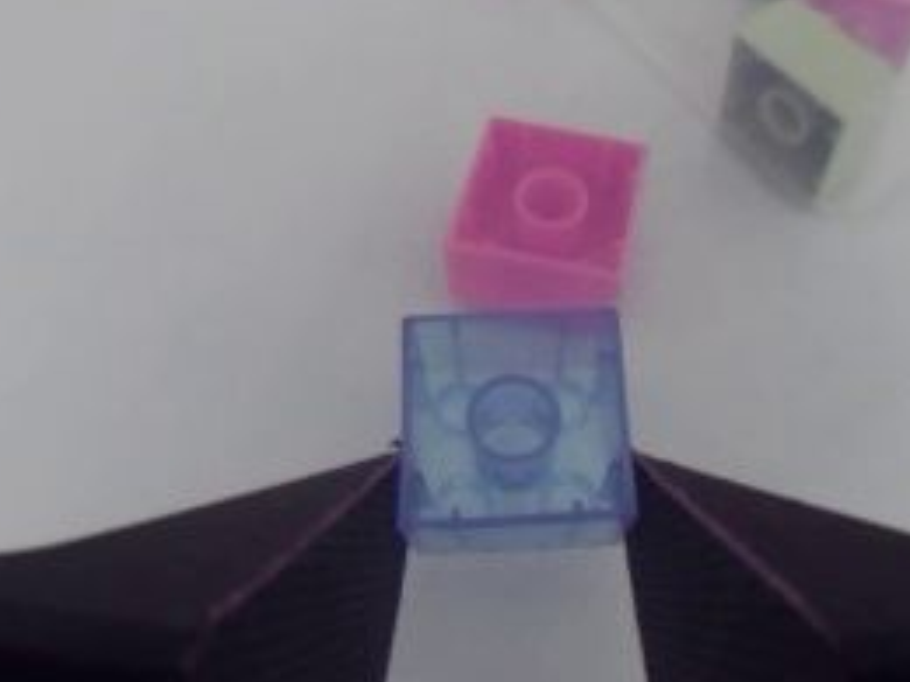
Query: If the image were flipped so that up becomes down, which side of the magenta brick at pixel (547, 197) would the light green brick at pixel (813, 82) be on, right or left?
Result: right
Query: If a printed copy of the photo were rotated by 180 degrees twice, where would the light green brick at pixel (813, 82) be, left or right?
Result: right
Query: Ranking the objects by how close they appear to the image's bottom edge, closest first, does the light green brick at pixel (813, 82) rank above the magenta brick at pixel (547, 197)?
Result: no
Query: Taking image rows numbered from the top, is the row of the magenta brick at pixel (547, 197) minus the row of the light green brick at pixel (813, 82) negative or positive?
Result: positive
